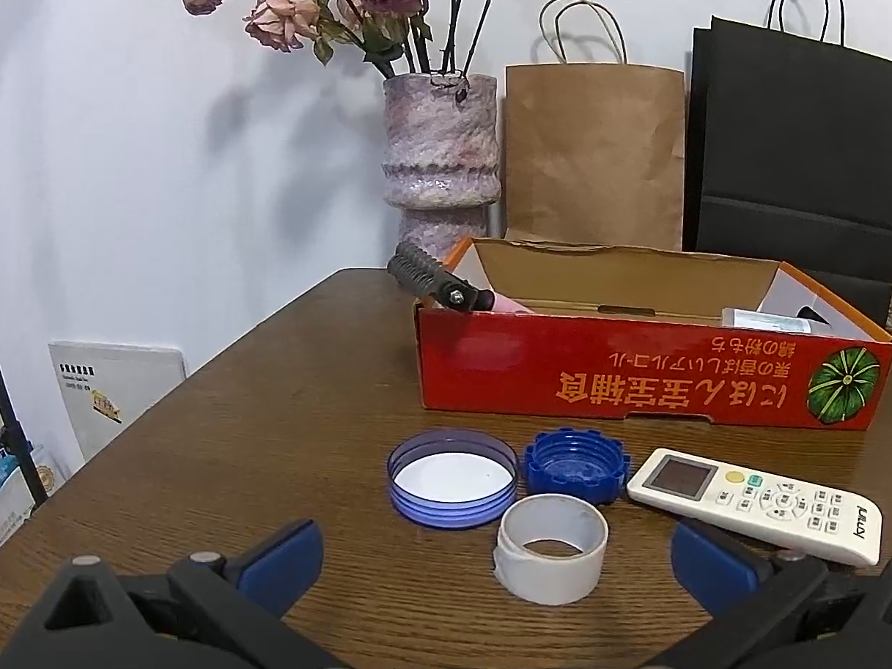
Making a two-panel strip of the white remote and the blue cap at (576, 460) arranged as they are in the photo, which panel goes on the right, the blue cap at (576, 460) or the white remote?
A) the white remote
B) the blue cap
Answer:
A)
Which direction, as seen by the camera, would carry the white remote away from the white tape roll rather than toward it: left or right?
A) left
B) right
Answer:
B)
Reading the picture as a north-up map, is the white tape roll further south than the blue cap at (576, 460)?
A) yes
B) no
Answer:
A)
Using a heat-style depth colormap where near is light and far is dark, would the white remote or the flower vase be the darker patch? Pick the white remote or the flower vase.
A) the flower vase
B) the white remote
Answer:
A)
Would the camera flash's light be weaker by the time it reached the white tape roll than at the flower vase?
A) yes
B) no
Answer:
B)
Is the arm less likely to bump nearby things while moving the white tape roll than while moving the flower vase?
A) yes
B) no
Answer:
A)
